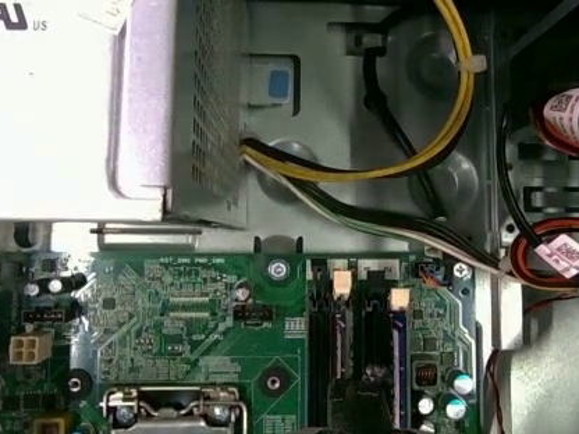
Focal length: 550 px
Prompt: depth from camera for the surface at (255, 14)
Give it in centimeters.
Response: 23.4

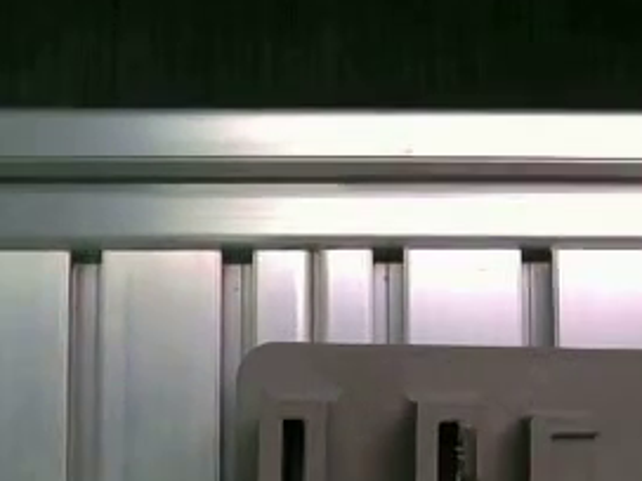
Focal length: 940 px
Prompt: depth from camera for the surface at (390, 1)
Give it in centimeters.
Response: 111.0

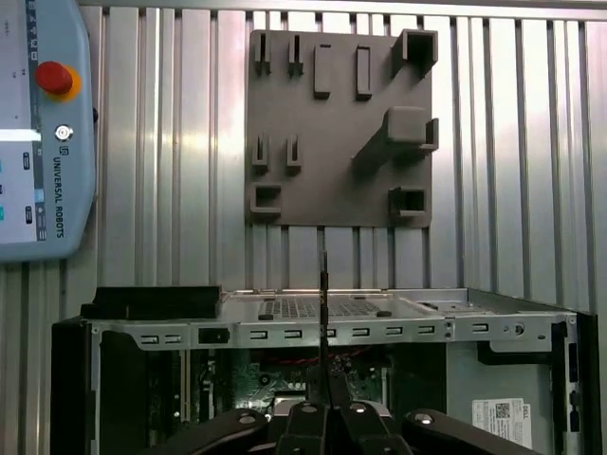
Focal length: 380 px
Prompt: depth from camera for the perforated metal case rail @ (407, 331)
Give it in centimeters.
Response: 24.7

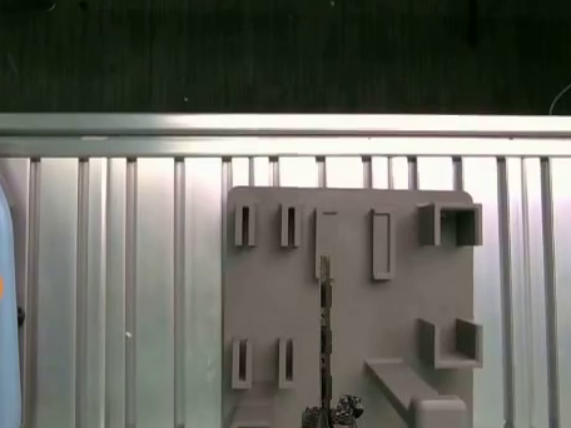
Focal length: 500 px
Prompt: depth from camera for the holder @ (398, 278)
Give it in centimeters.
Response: 41.1

